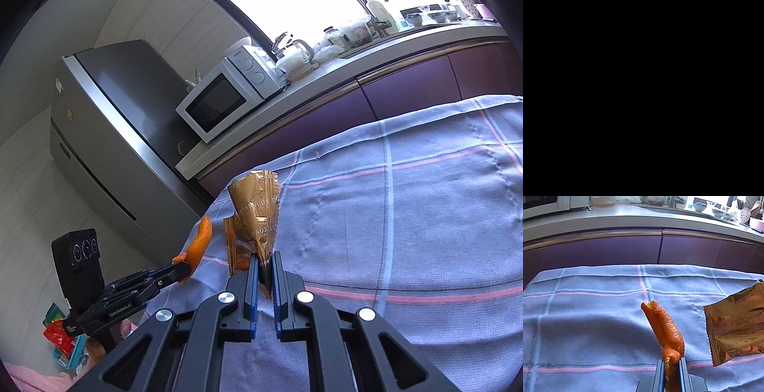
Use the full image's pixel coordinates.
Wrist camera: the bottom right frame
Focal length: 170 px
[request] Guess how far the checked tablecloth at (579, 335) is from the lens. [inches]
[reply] approximately 7.8 in
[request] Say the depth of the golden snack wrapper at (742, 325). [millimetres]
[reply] approximately 151 mm
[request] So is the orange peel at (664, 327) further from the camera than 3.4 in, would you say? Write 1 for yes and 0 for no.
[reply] 1
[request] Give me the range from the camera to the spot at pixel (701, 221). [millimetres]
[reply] approximately 640 mm
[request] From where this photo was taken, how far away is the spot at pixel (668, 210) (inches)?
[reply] approximately 39.6 in
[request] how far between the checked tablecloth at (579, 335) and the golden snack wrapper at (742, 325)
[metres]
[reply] approximately 0.187 m
